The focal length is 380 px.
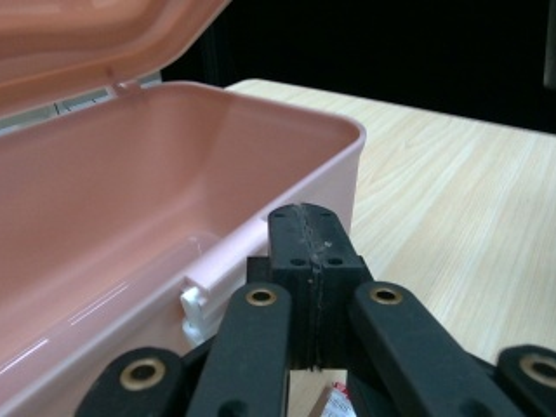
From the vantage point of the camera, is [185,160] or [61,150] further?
[185,160]

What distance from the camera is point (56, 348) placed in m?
0.230

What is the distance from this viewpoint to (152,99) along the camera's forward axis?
0.252 meters

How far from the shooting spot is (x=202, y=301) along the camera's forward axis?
102mm

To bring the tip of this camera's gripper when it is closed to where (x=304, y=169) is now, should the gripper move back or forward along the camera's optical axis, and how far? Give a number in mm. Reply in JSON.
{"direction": "forward", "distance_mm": 110}

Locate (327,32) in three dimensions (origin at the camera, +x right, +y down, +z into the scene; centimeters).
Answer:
(14.8, -52.9, 113.3)

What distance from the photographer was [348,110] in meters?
0.548

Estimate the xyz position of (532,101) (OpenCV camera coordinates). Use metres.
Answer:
(0.621, -0.261, 0.929)

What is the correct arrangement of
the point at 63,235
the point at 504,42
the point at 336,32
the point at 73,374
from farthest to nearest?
the point at 336,32 > the point at 504,42 > the point at 63,235 > the point at 73,374

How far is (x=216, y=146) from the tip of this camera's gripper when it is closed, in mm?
167

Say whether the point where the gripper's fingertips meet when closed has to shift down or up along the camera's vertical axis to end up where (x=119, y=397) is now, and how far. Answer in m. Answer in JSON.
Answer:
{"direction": "down", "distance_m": 0.018}

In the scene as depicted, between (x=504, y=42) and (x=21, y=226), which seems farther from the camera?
(x=504, y=42)

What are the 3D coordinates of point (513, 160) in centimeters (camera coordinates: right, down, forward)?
(26.2, -5.3, 42.4)

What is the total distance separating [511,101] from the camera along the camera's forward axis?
953 mm

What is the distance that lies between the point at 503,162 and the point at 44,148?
1.433ft

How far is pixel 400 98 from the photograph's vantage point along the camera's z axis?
1.104 metres

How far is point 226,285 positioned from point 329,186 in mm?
78

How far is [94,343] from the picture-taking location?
87 mm

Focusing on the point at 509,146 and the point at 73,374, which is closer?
the point at 73,374

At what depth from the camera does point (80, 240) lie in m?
0.246

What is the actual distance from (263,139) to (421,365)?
19.5 centimetres

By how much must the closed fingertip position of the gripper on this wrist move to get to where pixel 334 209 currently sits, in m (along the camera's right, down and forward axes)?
(0.020, -0.007, 0.064)

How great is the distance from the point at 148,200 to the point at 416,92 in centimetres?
98.5

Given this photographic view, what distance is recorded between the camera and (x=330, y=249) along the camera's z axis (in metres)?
0.086

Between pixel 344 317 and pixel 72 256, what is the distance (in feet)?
0.728

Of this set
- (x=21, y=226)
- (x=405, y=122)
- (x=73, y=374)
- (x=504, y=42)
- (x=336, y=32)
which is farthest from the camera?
(x=336, y=32)

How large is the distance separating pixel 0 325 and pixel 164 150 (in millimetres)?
149
